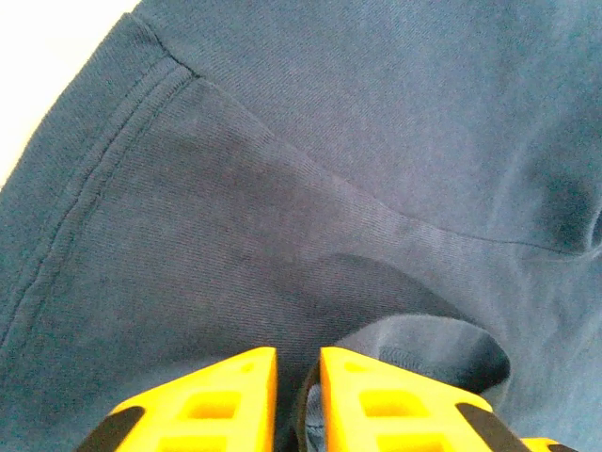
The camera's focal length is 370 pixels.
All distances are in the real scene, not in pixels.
Input: What's the distance between pixel (527, 21) and pixel (260, 114)?
Output: About 12.0 cm.
Input: How far from the camera would you say pixel (527, 21) is?
Output: About 14.2 cm.
Input: Estimate depth: pixel (260, 114).
Output: About 9.7 cm.
Input: How far would I have to move to get from pixel (67, 137) to pixel (265, 352) in a straight line?
Output: About 6.4 cm.
Input: Guess how far pixel (67, 137) is from the lens.
Output: About 7.8 cm.
Input: What is the distance between the camera and pixel (265, 352)?
Output: About 8.5 cm.
